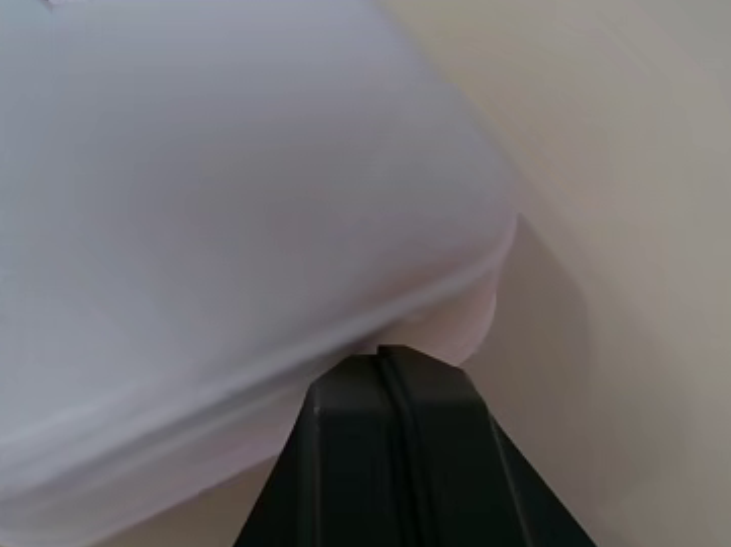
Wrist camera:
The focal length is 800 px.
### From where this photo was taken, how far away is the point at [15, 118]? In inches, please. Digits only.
3.9

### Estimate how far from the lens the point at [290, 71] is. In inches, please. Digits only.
4.2

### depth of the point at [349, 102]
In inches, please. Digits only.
4.0

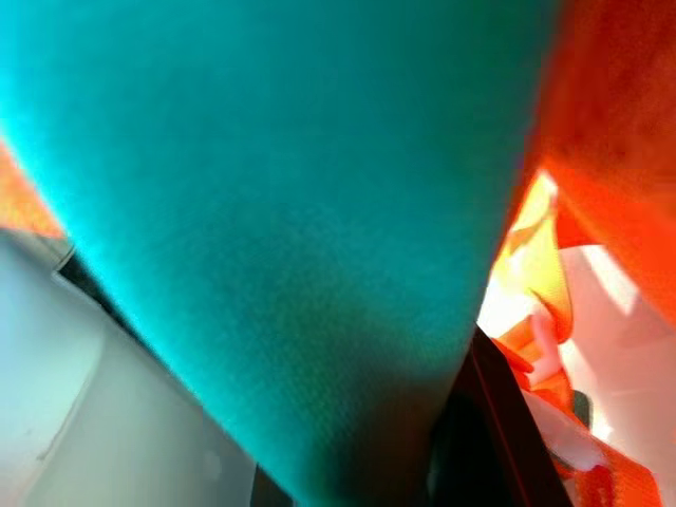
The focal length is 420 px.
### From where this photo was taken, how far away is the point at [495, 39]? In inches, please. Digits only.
2.0

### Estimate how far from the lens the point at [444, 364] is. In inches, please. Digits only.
2.3

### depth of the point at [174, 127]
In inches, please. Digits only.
1.8

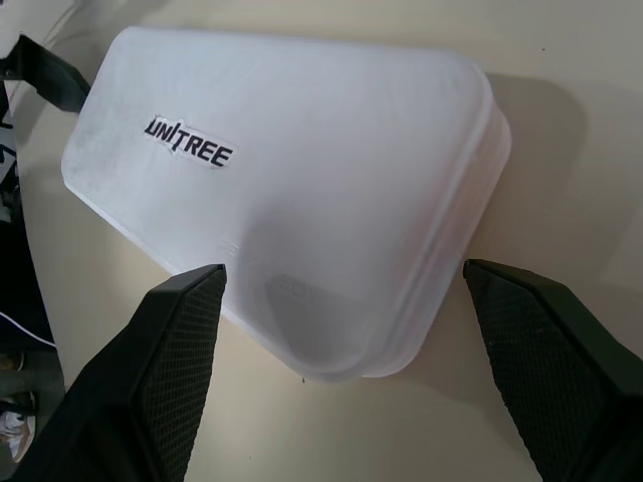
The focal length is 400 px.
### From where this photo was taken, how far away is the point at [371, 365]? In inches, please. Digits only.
3.4

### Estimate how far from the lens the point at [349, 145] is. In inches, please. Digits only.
3.9

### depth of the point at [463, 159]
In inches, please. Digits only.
3.4

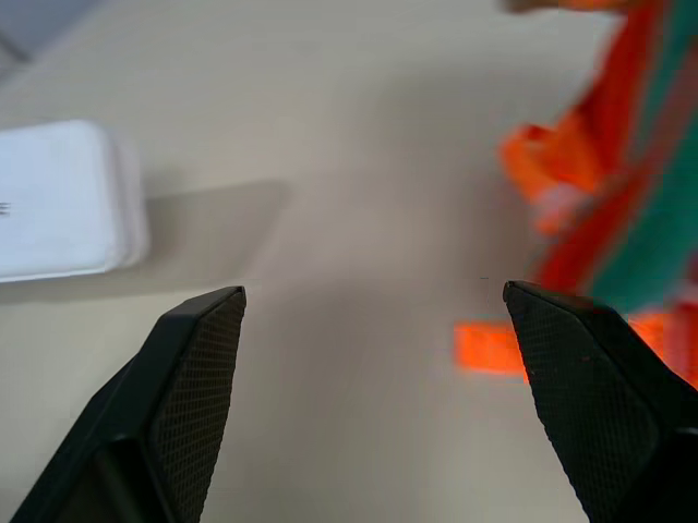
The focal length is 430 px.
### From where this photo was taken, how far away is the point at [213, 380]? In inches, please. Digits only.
3.1

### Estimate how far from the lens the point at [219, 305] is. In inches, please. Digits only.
3.4

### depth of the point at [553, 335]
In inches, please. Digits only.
3.1

